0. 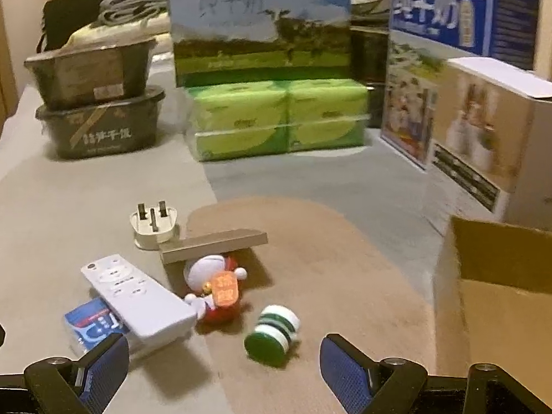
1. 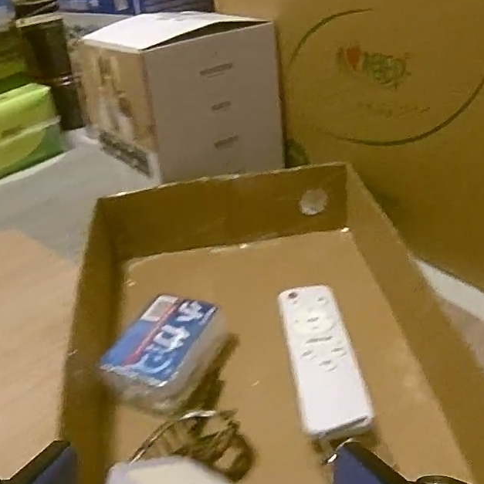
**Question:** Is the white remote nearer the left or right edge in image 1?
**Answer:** Right.

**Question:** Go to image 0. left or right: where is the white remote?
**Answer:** Left.

